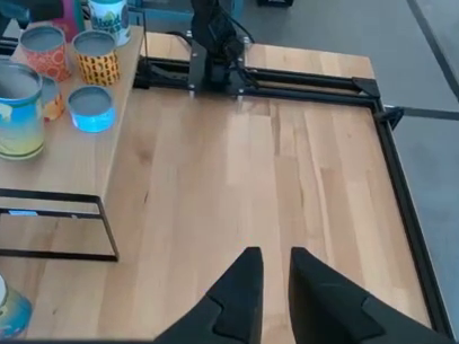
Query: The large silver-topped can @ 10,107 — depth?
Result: 41.0 cm
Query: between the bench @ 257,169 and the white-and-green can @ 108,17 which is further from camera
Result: The bench
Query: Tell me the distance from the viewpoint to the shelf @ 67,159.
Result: 50.0 cm
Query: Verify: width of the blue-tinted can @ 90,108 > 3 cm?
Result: Yes
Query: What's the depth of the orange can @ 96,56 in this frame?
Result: 53.5 cm
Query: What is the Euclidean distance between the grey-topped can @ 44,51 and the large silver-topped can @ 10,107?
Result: 15.9 cm
